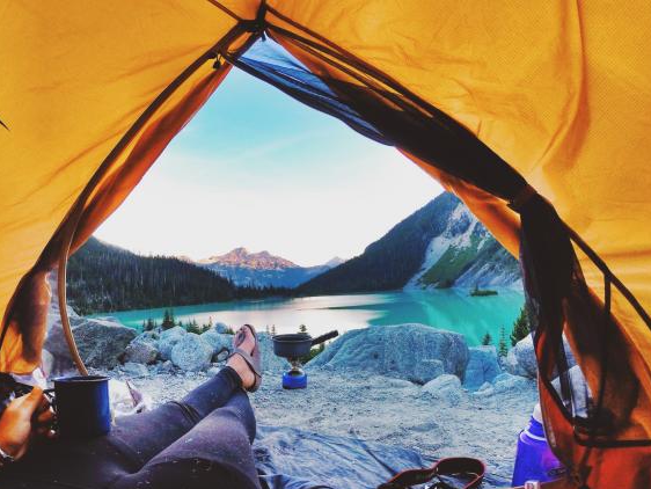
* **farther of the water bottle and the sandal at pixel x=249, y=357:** the sandal
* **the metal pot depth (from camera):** 7 feet
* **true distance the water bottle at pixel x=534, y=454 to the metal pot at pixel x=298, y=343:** 4 feet
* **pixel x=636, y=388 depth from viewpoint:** 4 feet
